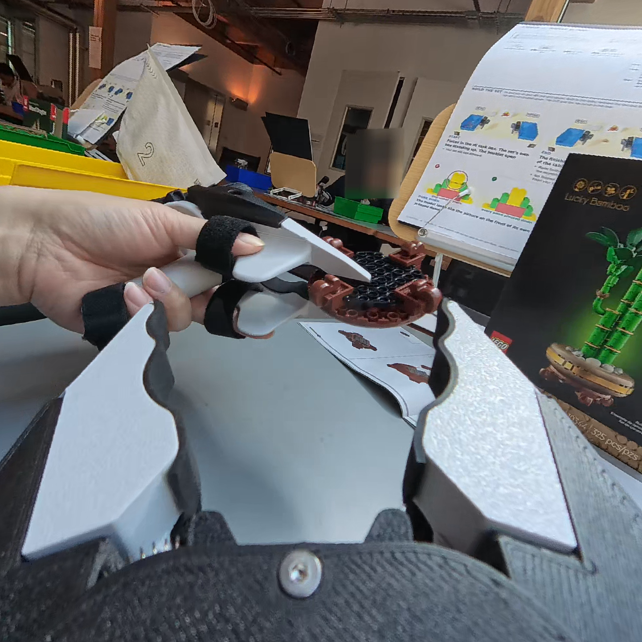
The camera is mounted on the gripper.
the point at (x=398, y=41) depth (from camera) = 4.469 m
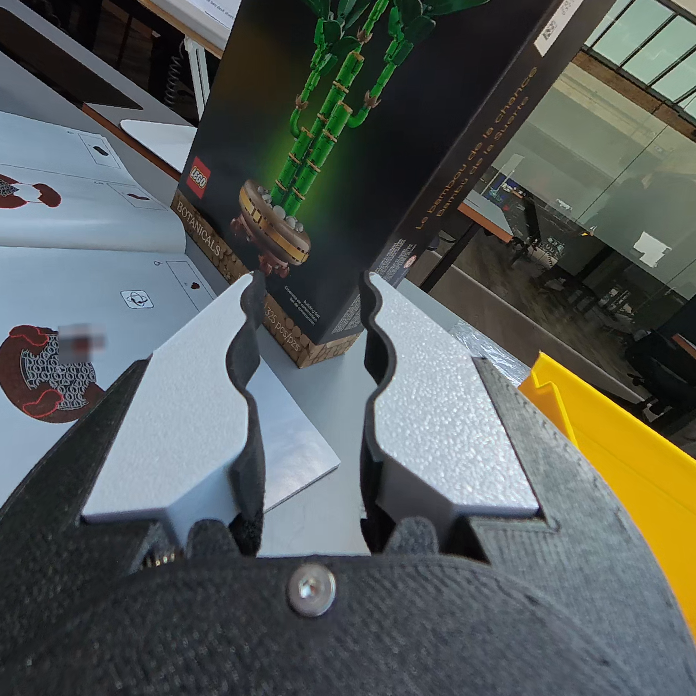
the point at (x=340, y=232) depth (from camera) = 0.237 m
